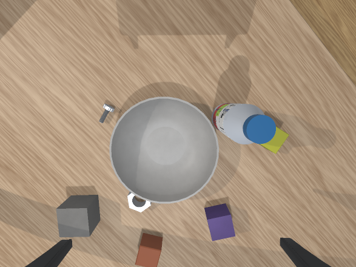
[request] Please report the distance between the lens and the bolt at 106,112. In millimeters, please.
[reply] 365 mm
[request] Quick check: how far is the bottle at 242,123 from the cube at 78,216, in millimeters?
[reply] 299 mm
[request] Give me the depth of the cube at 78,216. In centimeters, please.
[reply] 35.1 cm
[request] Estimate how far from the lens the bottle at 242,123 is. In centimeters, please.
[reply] 23.9 cm
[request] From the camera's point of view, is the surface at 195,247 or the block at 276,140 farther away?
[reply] the surface at 195,247
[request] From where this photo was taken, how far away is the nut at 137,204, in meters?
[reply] 0.391 m
